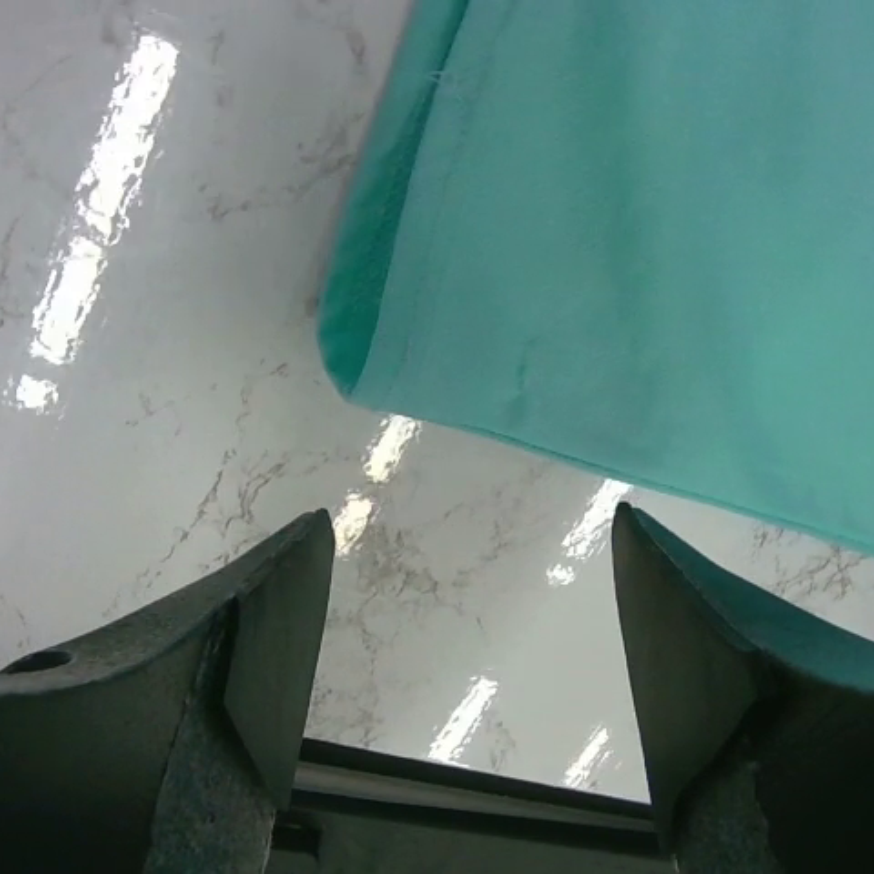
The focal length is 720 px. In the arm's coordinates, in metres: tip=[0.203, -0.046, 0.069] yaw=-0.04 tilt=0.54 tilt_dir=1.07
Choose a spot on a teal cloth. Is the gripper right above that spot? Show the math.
Teal cloth: pixel (714, 254)
Going straight down, the gripper lands at: (413, 424)
Offset right in the image ≈ 0.089 m
Offset up in the image ≈ 0.044 m
Image right, in the arm's axes = (cos(yaw), sin(yaw)) = (cos(-0.04), sin(-0.04)) = (0.999, -0.040)
Image up, in the arm's axes = (-sin(yaw), cos(yaw)) = (0.040, 0.999)
Move = offset right × image right + offset up × image up = 0.089 × (0.999, -0.040) + 0.044 × (0.040, 0.999) = (0.091, 0.040) m
New position = tip + move = (0.203, -0.046) + (0.091, 0.040) = (0.294, -0.006) m
Distance to move = √(0.091² + 0.040²) = 0.099 m
Lined up (within 0.02 m)? 0.099 ≥ 0.02, so no
